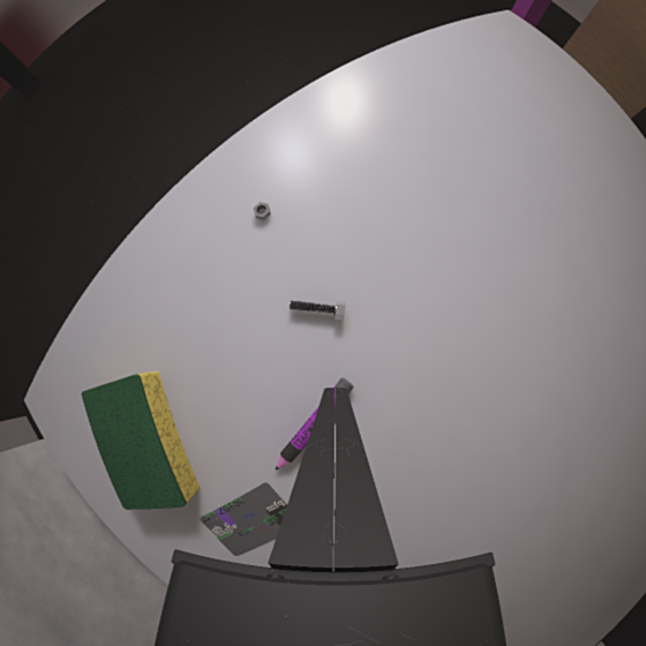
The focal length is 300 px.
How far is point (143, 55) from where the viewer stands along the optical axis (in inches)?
40.69

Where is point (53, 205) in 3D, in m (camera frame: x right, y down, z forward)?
(-1.367, -0.594, 0.974)

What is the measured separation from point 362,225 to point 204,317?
0.151 metres

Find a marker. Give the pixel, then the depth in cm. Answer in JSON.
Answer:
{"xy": [303, 432], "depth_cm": 21.3}

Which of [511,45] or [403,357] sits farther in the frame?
[511,45]

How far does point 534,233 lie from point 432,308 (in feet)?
0.470

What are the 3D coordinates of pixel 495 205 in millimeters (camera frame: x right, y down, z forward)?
(164, -111, 233)

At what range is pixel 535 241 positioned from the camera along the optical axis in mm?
231

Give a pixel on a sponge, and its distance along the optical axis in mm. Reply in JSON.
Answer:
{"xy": [140, 443], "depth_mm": 190}

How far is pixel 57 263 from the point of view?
951 millimetres

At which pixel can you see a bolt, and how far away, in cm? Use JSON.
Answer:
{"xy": [320, 308], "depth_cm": 22.0}

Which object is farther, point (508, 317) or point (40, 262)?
point (40, 262)

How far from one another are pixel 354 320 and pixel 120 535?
35.3cm

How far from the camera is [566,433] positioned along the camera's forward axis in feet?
0.715

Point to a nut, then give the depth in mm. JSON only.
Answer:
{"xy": [262, 207], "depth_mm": 234}

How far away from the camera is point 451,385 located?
0.736 ft

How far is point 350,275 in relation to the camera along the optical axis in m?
0.231

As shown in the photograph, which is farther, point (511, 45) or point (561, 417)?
point (511, 45)

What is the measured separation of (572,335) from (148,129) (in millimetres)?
1572

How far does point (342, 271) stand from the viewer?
232 mm

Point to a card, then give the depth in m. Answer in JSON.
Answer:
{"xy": [247, 519], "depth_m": 0.219}

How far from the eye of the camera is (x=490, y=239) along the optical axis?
9.11 inches
